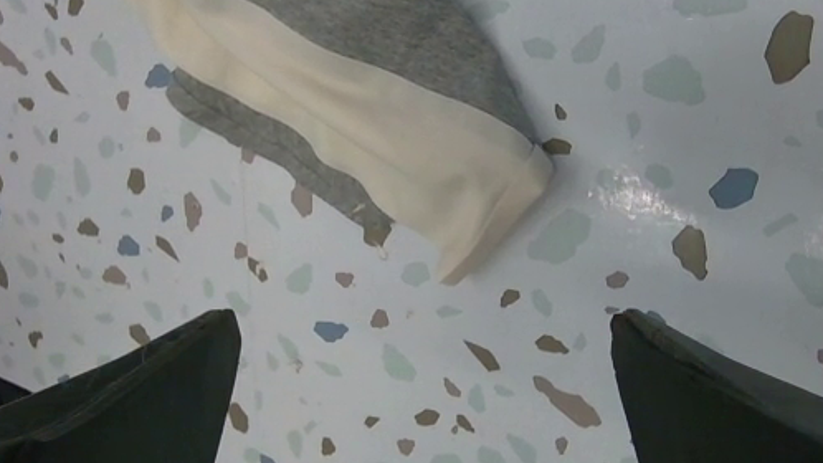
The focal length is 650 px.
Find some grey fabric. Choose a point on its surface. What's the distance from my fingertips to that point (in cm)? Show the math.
Where the fingertips would meet: at (421, 318), depth ≈ 14.9 cm
Grey fabric: at (207, 106), depth ≈ 28.1 cm
Forward = object depth - fingertip depth = 28.1 - 14.9 = 13.2 cm
Right of the fingertips ≈ -9.4 cm
Down from the fingertips ≈ -7.6 cm
Straight-line distance = √(forward² + right² + down²) = √(13.2² + (-9.4)² + (-7.6)²) = 17.9 cm
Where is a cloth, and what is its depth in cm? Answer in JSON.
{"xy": [313, 22], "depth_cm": 22.6}
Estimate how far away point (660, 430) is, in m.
0.119
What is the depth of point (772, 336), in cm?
22.1
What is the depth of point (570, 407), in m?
0.265
